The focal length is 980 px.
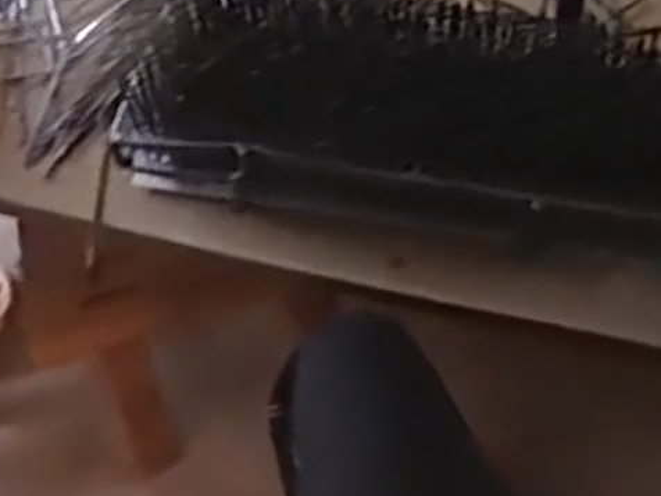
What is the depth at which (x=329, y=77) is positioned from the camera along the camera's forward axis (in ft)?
2.23

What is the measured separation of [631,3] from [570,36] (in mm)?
165

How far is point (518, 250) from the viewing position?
715 mm

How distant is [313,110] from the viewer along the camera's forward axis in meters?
0.69

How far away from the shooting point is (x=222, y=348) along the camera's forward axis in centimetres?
120.9

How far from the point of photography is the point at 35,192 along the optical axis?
805 mm

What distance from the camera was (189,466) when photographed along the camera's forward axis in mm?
1248

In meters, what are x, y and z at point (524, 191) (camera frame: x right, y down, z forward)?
(0.135, -0.040, 0.663)

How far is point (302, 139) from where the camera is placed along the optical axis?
2.320 ft

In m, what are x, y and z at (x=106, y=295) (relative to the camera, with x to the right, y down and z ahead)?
(-0.229, 0.045, 1.070)

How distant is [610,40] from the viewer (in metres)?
0.65

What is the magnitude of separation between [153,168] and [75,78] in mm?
127

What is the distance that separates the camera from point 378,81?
67.5cm

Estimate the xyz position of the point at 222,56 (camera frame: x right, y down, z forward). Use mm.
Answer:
(-74, -137, 694)
